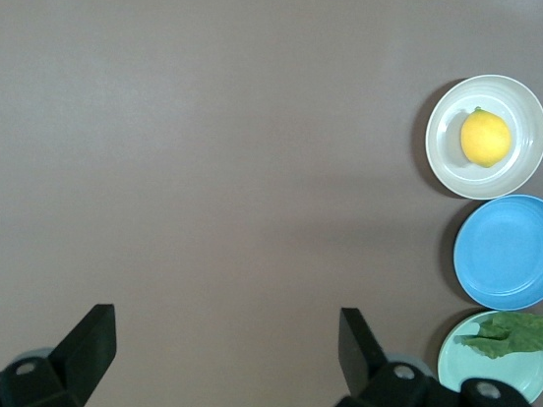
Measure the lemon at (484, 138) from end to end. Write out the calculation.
True size ≈ 7.5 cm
Edge pixels: (473, 162), (496, 116)
Apparent size = sqrt((496 - 473)^2 + (162 - 116)^2) = 51 px
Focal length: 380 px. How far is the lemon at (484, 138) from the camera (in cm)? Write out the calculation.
Distance from the camera = focal length * true size / apparent size = 380 * 7.5 / 51 = 55.9 cm
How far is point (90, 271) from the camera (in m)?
0.62
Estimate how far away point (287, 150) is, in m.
0.61
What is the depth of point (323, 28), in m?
0.59
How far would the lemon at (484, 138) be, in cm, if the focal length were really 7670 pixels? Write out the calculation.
Distance from the camera = focal length * true size / apparent size = 7670 * 7.5 / 51 = 1127.9 cm
